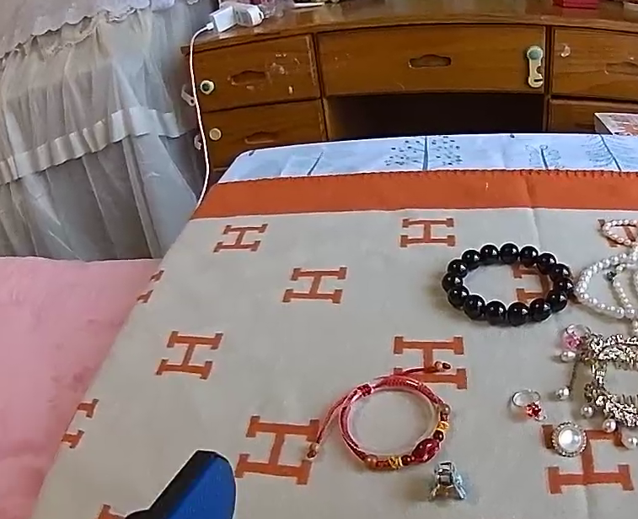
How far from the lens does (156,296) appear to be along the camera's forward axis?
43.8cm

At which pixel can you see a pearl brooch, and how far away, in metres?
(570,440), 0.239 metres

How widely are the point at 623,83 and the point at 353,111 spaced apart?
620mm

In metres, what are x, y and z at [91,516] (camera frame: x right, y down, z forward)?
(-0.150, 0.148, 0.270)

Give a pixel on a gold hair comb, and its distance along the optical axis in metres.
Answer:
(634, 383), 0.259 metres

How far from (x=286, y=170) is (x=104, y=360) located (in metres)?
0.31

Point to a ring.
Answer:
(528, 406)

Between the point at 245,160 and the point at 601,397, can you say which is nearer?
the point at 601,397

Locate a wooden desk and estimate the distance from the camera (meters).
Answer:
(444, 62), 1.023 meters

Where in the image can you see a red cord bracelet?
[398, 425]

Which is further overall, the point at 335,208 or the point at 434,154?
the point at 434,154

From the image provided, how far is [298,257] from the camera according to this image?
1.442 ft

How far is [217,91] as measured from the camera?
1203mm

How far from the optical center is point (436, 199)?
0.47 meters

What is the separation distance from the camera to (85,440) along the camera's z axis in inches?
12.61

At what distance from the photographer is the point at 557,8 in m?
0.98

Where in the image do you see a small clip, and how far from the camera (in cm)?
[448,482], 23.4 cm

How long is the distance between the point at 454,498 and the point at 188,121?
128.8cm

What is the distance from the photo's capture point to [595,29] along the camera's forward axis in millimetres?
870

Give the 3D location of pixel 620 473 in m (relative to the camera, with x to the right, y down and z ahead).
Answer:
(0.152, 0.110, 0.217)

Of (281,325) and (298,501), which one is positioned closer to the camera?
(298,501)

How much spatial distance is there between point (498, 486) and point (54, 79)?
4.654 feet

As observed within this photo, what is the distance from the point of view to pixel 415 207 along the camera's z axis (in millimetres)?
468
